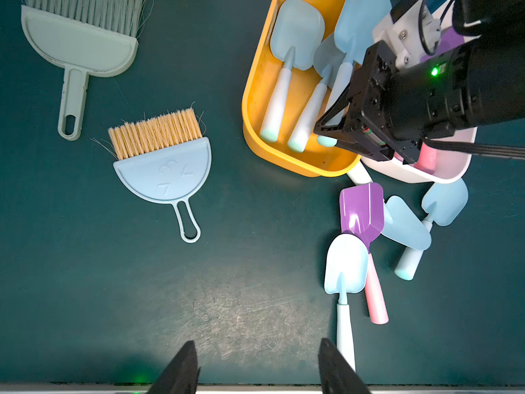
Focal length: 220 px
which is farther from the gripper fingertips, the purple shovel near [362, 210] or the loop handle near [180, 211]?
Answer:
The purple shovel
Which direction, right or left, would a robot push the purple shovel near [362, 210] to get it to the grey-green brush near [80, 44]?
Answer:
Left
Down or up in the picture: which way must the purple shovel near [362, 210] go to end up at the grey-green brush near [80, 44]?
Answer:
Up
